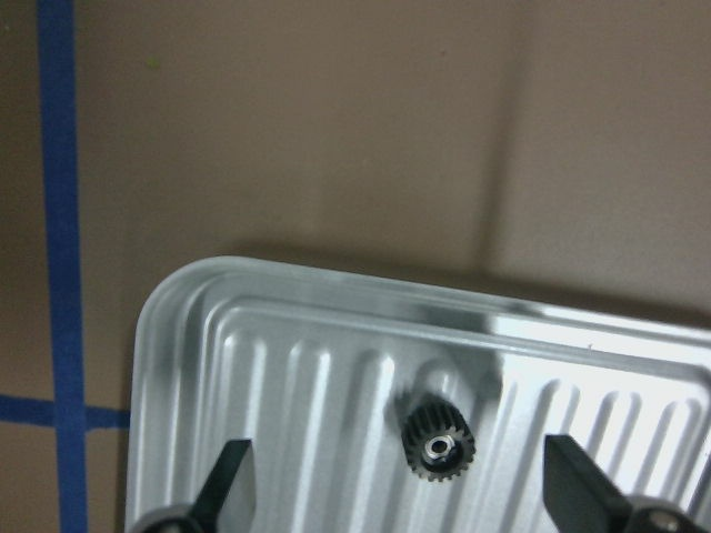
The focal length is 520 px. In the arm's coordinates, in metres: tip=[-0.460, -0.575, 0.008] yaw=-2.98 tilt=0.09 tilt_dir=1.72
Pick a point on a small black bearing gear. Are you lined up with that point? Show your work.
Small black bearing gear: at (438, 439)
Where the gripper would land: (394, 440)
Offset right in the image ≈ 0.013 m
Offset up in the image ≈ 0.006 m
Image right, in the arm's axes = (cos(yaw), sin(yaw)) = (cos(-2.98), sin(-2.98)) = (-0.987, -0.161)
Image up, in the arm's axes = (-sin(yaw), cos(yaw)) = (0.161, -0.987)
Move = offset right * image right + offset up * image up = 0.013 * (-0.987, -0.161) + 0.006 * (0.161, -0.987) = (-0.012, -0.008) m
Target = tip + move = (-0.460, -0.575) + (-0.012, -0.008) = (-0.472, -0.583) m
Length of the move = sqrt((-0.012)^2 + (-0.008)^2) = 0.014 m
Lined up (within 0.02 m)? 0.014 < 0.02, so yes
